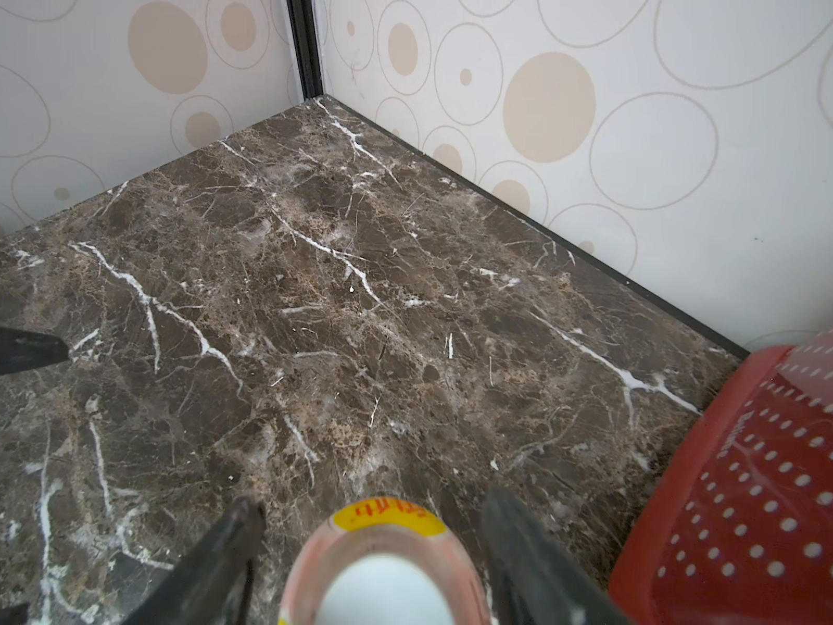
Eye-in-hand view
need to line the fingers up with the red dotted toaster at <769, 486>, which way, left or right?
right
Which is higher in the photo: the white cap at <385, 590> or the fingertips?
the fingertips
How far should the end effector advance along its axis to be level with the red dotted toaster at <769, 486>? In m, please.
0.060 m
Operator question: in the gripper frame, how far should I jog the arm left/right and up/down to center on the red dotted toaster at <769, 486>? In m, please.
right by 0.197 m and down by 0.064 m
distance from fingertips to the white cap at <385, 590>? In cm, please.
2.5 cm
